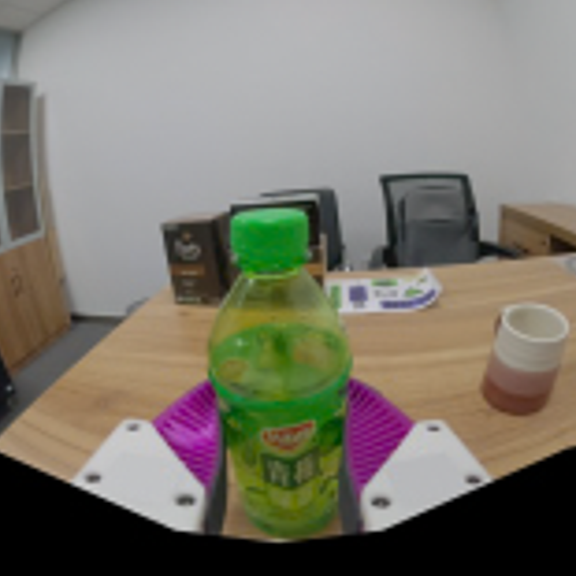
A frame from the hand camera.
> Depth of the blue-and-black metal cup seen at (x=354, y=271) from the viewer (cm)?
not visible
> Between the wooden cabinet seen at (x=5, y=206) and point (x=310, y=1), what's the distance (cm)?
234.6 cm
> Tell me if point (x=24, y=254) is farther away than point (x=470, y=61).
yes
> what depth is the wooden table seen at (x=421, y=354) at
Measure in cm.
35.4 cm
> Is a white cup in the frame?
yes
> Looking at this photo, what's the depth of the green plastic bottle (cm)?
9.7 cm
